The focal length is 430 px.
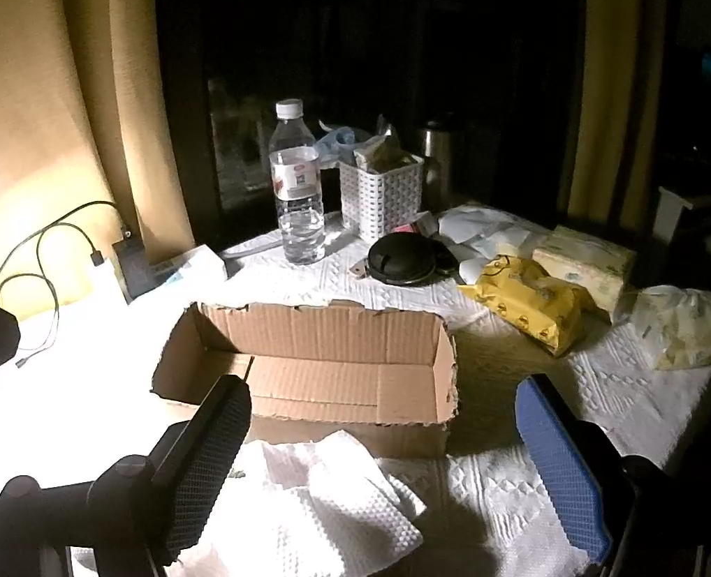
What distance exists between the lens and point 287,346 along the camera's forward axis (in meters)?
0.442

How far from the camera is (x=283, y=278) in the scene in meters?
0.575

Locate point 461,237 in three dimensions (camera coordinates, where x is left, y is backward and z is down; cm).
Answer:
(-14.8, -58.7, -7.1)

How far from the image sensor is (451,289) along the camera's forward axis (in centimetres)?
54.1

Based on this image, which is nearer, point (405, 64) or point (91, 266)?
point (91, 266)

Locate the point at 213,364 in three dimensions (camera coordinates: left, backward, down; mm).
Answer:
(152, -437, 82)

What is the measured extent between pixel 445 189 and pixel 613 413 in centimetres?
43.5

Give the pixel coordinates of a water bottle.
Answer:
[297, 184]

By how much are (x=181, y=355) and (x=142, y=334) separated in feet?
0.381

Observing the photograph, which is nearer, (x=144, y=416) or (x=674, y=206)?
(x=144, y=416)

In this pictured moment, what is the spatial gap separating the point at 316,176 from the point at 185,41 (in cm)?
26.1

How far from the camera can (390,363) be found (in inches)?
17.31

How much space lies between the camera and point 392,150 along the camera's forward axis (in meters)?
0.589

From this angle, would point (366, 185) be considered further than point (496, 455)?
Yes

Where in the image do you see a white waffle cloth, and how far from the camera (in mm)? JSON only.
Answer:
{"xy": [320, 512], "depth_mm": 249}

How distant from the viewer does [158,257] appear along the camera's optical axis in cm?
55.5

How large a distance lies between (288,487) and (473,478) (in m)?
0.159

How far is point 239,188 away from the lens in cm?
78.0

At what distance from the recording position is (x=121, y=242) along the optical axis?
1.567ft
